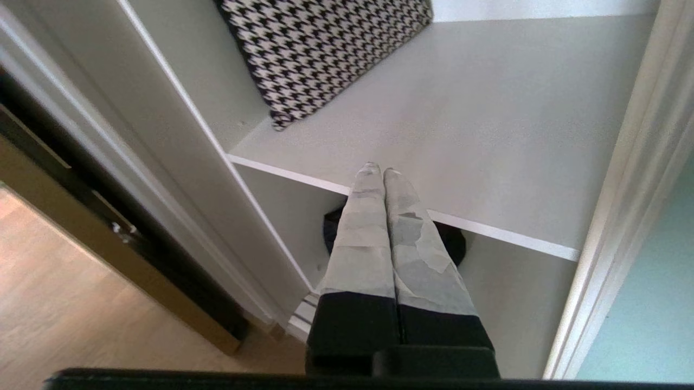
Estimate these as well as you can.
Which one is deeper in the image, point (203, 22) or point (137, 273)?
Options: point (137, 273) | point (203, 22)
point (137, 273)

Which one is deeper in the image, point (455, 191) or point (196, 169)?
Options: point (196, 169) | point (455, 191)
point (196, 169)

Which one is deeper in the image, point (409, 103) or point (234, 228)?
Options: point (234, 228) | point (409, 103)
point (234, 228)

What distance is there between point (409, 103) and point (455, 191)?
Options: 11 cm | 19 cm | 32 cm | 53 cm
19 cm

